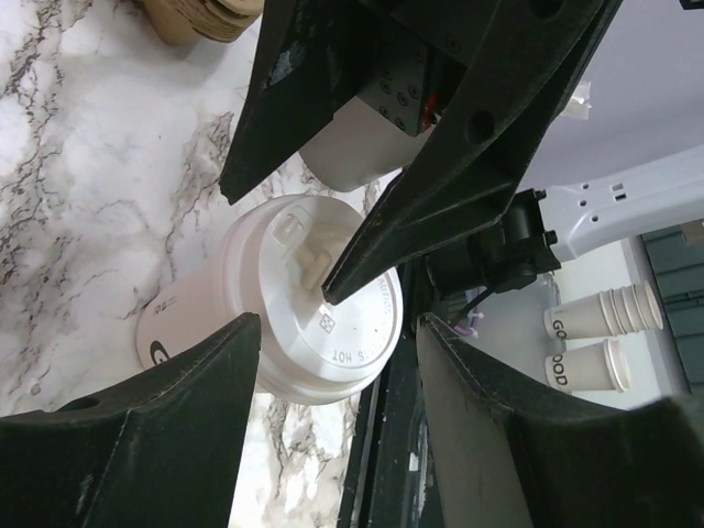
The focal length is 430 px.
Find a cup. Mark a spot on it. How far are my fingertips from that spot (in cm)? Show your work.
Where the fingertips would meet: pixel (336, 323), depth ≈ 14.9 cm
Cup: pixel (595, 367), depth ≈ 71.1 cm
Ahead = object depth - fingertip depth = 71.1 - 14.9 = 56.2 cm
Right of the fingertips ≈ 40.7 cm
Down from the fingertips ≈ 14.5 cm
Distance = √(ahead² + right² + down²) = √(56.2² + 40.7² + 14.5²) = 70.9 cm
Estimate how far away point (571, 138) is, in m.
0.649
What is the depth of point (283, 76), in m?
0.157
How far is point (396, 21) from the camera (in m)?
0.154
